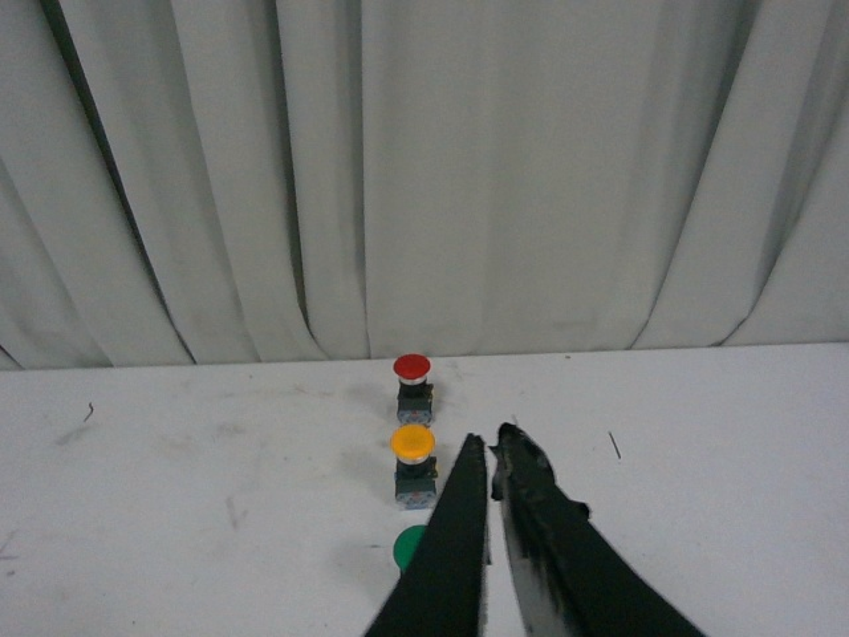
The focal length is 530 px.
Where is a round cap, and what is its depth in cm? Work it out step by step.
Position in the image: (414, 441)
Edge pixels: (390, 443), (434, 443)
Span in the image = 434 − 390 = 44 px
Real span ≈ 3.7 cm
Depth = focal length × real span / span in the image = 530 × 3.7 / 44 = 44.6 cm
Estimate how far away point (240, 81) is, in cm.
46.5
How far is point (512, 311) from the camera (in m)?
0.625
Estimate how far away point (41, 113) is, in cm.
48.3
